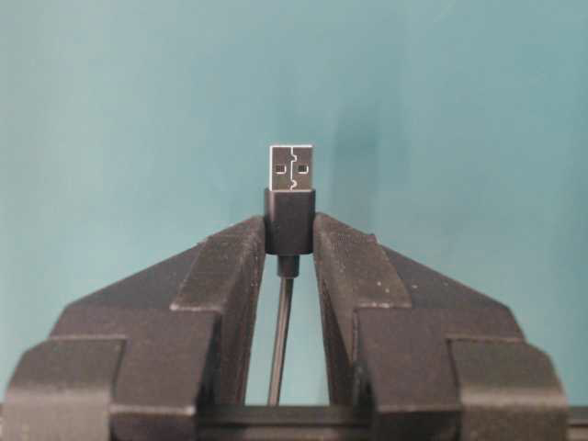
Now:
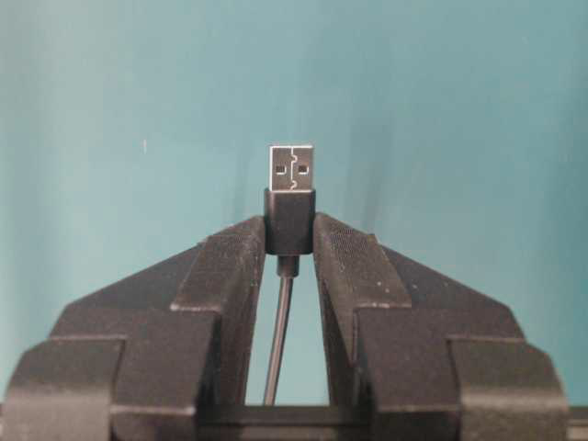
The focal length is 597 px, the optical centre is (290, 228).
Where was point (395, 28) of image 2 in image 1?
out of view
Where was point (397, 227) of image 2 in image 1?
[451, 17]
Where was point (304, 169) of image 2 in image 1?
moved
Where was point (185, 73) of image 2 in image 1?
out of view
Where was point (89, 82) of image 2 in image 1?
out of view
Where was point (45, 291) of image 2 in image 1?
[51, 78]
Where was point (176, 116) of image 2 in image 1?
out of view
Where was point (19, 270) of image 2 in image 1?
[23, 50]
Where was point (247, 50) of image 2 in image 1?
out of view
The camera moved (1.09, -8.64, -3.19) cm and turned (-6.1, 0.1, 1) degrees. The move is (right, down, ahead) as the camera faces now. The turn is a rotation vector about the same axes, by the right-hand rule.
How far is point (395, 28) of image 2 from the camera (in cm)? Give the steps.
Match in image 1: out of view, so can't triangulate
Depth by eye ~ 19.1 cm
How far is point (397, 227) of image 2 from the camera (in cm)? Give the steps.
Match in image 1: (451, 17)
Lens distortion: small
With the camera's turn undone = (451, 17) rotated by (6.1, -0.1, -1) degrees = (453, -60)
Disparity in y = -60 - 227 = -287 px
Pixels from centre = -60 - 228 = -288 px
Depth = (focal length * move down - pixels from centre * move ahead) / disparity = (597 * (-8.64) - (-288) * (-3.19)) / (-287) = (-5158.08 - 918.72) / (-287) = -6076.8 / (-287) = 21.2 cm
